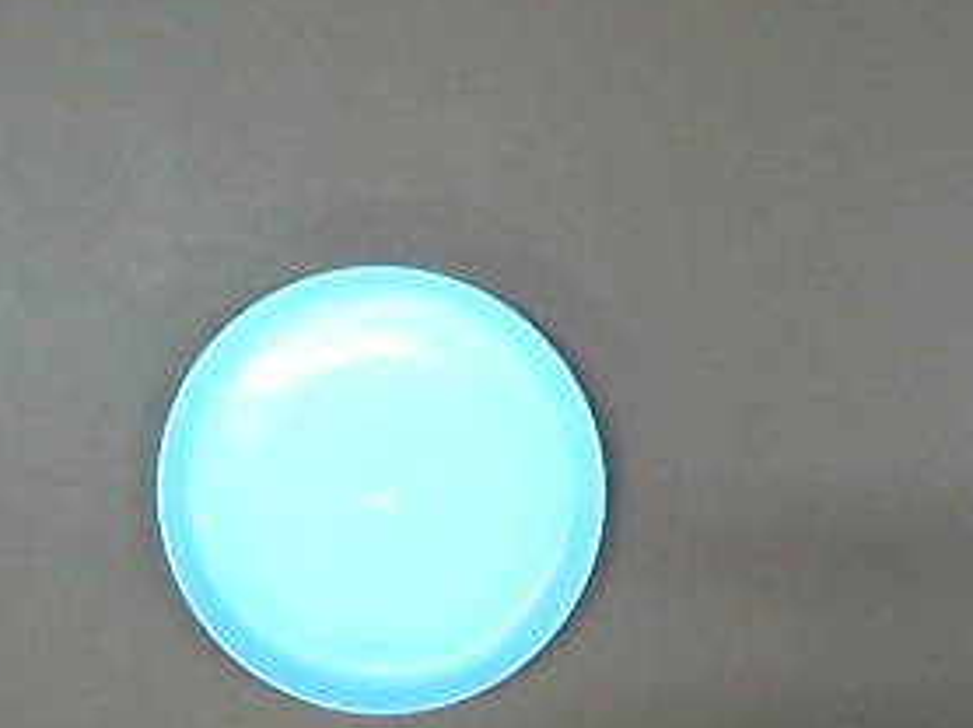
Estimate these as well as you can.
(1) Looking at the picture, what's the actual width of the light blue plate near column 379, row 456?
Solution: Around 7.3 in across.
